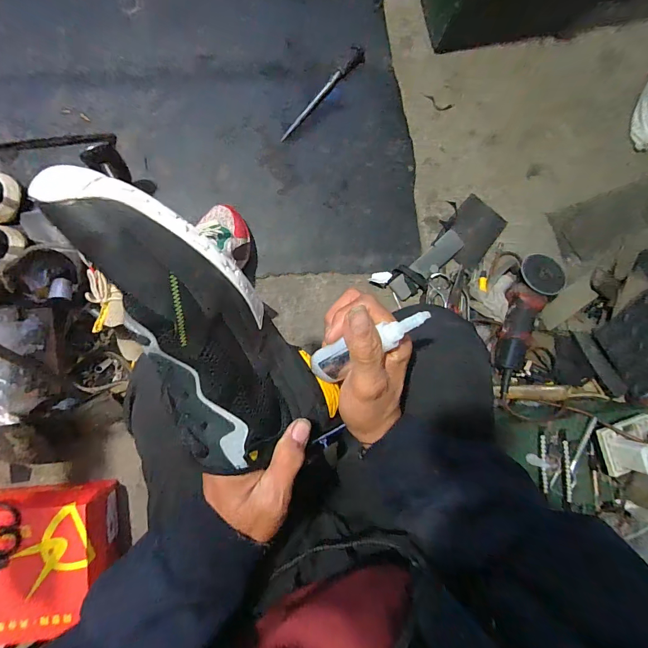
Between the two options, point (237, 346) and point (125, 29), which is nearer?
point (237, 346)

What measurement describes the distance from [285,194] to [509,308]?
0.529m

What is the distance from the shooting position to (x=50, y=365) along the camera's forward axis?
595 mm

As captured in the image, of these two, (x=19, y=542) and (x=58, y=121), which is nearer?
(x=19, y=542)

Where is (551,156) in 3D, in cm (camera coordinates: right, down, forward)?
(52.8, -38.9, 81.1)

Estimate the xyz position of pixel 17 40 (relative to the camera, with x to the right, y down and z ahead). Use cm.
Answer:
(-58.3, -53.8, 66.3)

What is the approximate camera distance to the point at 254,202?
29.10 inches

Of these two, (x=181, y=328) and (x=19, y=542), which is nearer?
(x=181, y=328)

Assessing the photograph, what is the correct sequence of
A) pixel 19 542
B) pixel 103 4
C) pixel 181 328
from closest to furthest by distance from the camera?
1. pixel 181 328
2. pixel 19 542
3. pixel 103 4

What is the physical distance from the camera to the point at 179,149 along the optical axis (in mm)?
707

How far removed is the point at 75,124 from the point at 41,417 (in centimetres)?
55.3

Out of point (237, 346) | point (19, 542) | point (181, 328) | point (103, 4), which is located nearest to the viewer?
point (181, 328)

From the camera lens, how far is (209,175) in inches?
28.31

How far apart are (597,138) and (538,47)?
0.243 meters

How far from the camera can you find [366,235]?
0.770 m

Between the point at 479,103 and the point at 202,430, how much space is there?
34.88 inches

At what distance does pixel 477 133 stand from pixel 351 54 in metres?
0.318

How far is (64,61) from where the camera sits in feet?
2.203

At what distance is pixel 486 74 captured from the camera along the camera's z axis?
2.500 feet

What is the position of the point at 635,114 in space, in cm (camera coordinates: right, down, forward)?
(68.4, -46.0, 76.7)

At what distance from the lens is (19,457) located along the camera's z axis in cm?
57.6

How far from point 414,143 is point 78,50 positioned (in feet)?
2.271

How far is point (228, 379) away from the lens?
9.25 inches
